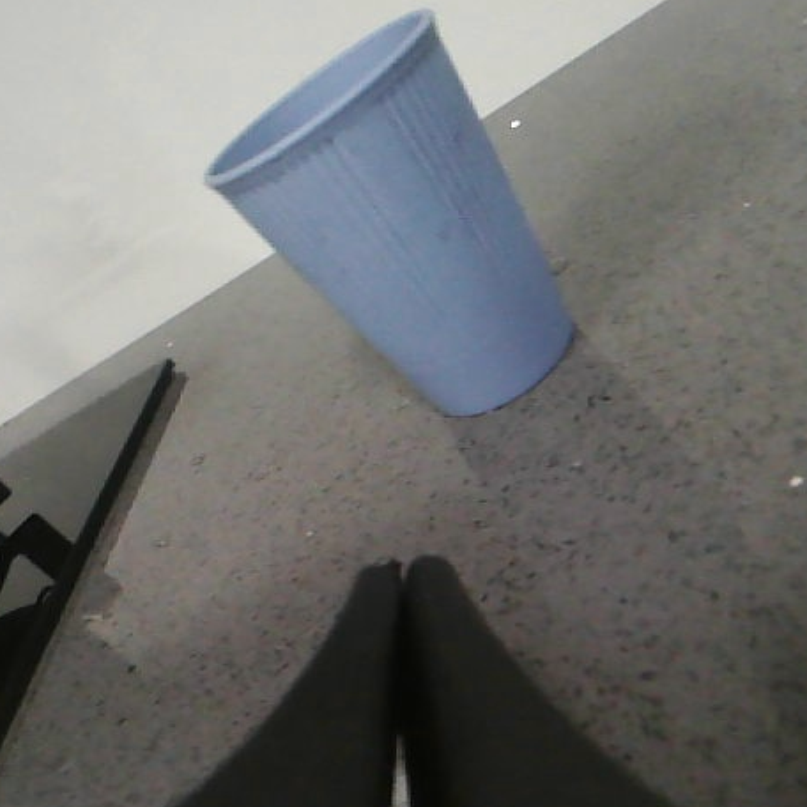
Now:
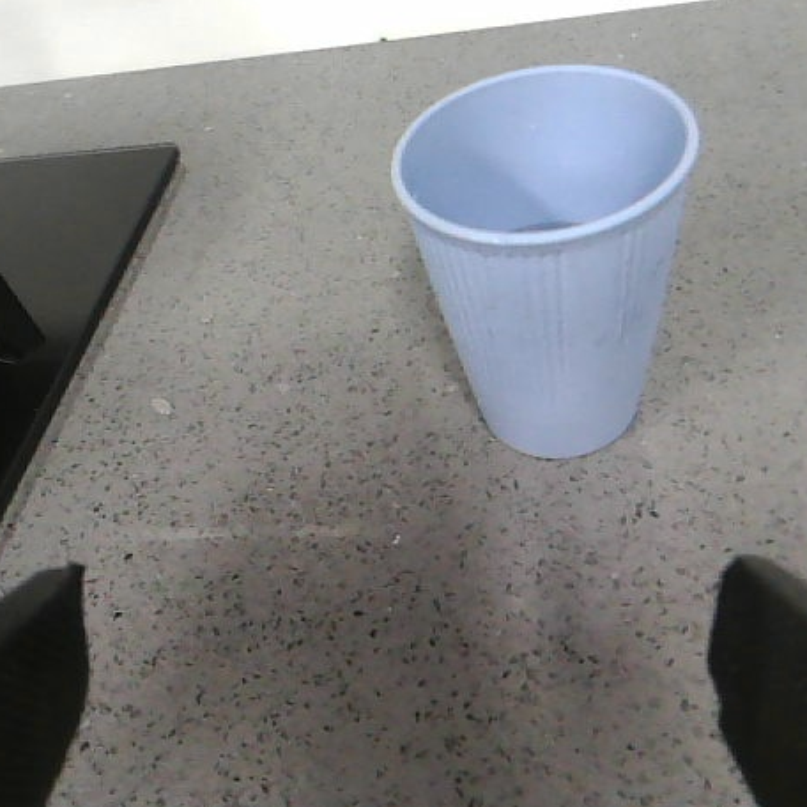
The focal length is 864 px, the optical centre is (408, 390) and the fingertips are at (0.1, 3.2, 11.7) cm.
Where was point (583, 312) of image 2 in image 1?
[403, 203]
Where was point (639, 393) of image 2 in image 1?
[563, 309]
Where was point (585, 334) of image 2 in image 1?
[423, 230]
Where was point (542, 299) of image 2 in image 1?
[353, 203]
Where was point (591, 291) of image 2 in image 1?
[394, 174]
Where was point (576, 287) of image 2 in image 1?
[374, 175]
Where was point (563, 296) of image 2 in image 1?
[369, 190]
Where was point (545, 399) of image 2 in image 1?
[442, 327]
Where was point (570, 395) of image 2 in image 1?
[460, 310]
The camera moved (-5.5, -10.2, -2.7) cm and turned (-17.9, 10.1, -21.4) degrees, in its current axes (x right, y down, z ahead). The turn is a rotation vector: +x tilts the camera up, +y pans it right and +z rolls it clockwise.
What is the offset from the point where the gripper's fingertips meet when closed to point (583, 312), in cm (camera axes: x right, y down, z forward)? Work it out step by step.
In image 1: (403, 203)
Lens distortion: small
With the camera's turn undone = (403, 203) rotated by (17.9, -10.1, 21.4) degrees = (375, -126)
Disparity in y = -126 - 312 = -438 px
Pixels from centre = -126 - 390 = -516 px
Depth = (focal length * move down - pixels from centre * move ahead) / disparity = (864 * (-10.2) - (-516) * (-2.7)) / (-438) = (-8812.8 - 1393.2) / (-438) = -10206 / (-438) = 23.3 cm
Right of the camera = (x - centre x) * depth / focal length = (583 - 408) * 23.3 / 864 = 4.7 cm
Down from the camera = (y - centre y) * depth / focal length = (312 - 390) * 23.3 / 864 = -2.1 cm
Offset = (right, down, depth) - fingertips = (4.7, -2.1, 23.3) - (0.1, 3.2, 11.7) = (4.6, -5.3, 11.6) cm
Would closing now pinch that exact spot? no
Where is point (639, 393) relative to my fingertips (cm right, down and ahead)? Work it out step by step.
In image 1: (563, 309)
Lens distortion: small
With the camera's turn undone = (563, 309) rotated by (17.9, -10.1, 21.4) degrees = (489, 68)
Disparity in y = 68 - 393 = -325 px
Pixels from centre = 68 - 390 = -322 px
Depth = (focal length * move down - pixels from centre * move ahead) / disparity = (864 * (-10.2) - (-322) * (-2.7)) / (-325) = (-8812.8 - 869.4) / (-325) = -9682.2 / (-325) = 29.8 cm
Right of the camera = (x - centre x) * depth / focal length = (639 - 408) * 29.8 / 864 = 8.0 cm
Down from the camera = (y - centre y) * depth / focal length = (393 - 390) * 29.8 / 864 = 0.1 cm
Offset = (right, down, depth) - fingertips = (8.0, 0.1, 29.8) - (0.1, 3.2, 11.7) = (7.9, -3.1, 18.1) cm
Would closing now pinch that exact spot? no
